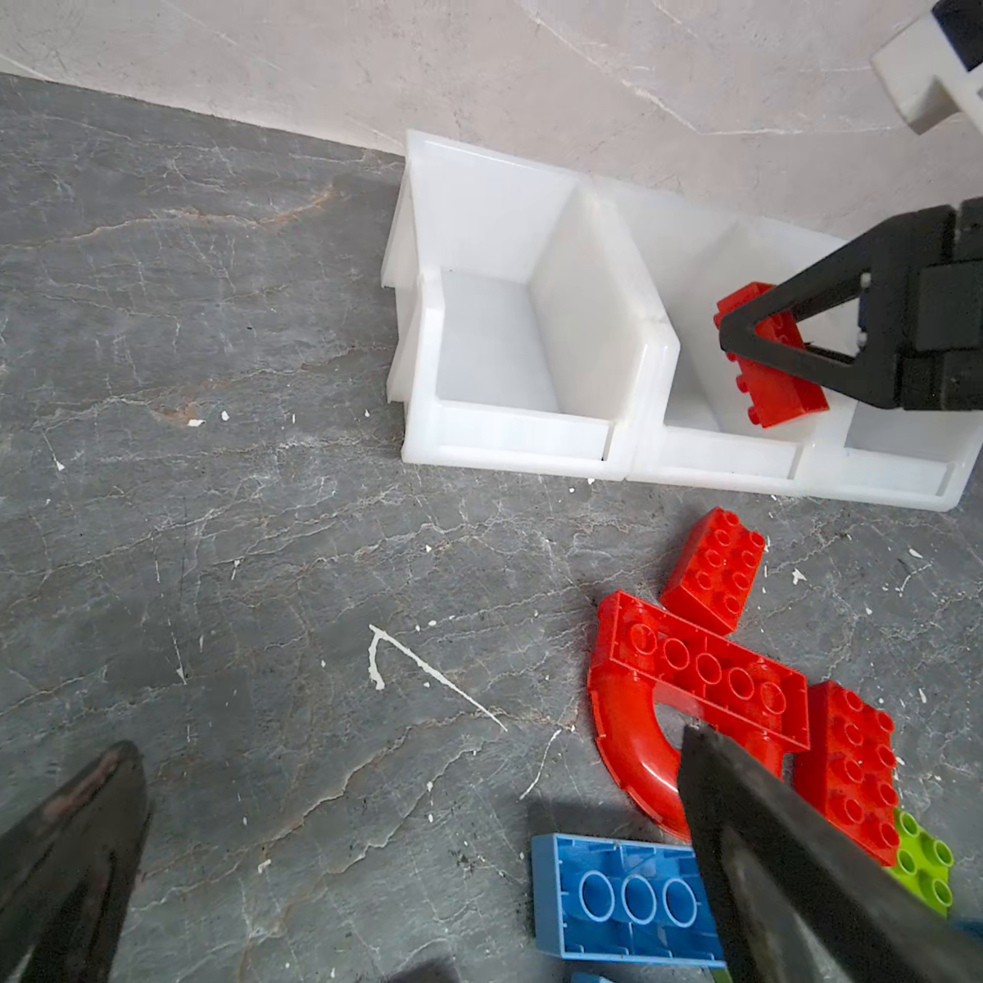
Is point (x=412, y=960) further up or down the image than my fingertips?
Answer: Point (x=412, y=960) is further down in the image.
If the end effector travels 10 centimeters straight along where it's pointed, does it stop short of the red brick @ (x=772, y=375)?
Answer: Yes
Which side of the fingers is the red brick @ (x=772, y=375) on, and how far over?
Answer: Roughly 6.6 inches to the right for the red brick @ (x=772, y=375).
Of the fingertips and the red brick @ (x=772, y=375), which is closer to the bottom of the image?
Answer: The fingertips are closer to the bottom edge than the red brick @ (x=772, y=375).
